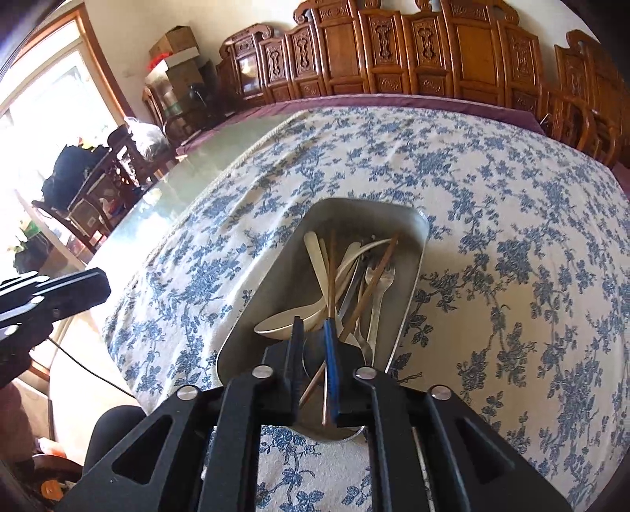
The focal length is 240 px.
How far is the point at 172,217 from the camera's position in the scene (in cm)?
45.2

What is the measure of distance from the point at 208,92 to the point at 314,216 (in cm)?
183.4

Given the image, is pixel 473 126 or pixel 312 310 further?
pixel 473 126

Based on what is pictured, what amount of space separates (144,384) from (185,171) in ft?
2.01

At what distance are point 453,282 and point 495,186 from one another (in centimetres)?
19.6

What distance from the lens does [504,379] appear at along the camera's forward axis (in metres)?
0.14

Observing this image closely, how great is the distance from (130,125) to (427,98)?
208.9 cm

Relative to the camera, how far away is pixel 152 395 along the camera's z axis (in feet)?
0.70

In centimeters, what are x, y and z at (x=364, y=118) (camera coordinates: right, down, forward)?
(11.9, -34.9, 48.9)

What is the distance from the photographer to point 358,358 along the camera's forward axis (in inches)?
3.67

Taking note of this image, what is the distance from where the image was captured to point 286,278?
0.23 m

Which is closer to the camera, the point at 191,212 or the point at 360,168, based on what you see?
the point at 360,168

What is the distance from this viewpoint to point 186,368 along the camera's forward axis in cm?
22.8

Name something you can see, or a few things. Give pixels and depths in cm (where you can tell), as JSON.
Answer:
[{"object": "pale ladle-shaped spoon", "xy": [284, 321], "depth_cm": 19.5}, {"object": "blue-floral tablecloth", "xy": [512, 197], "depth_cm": 24.8}, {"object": "longer pale spoon", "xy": [315, 252], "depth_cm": 23.3}, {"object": "carved wooden bench-backs", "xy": [394, 51]}, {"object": "metal tray", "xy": [410, 276]}]

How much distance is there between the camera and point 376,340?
19.8 cm

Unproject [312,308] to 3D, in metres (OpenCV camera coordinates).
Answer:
(-0.001, 0.036, 0.205)

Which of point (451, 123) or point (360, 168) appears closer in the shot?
point (360, 168)

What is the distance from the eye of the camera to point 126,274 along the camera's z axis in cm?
38.5
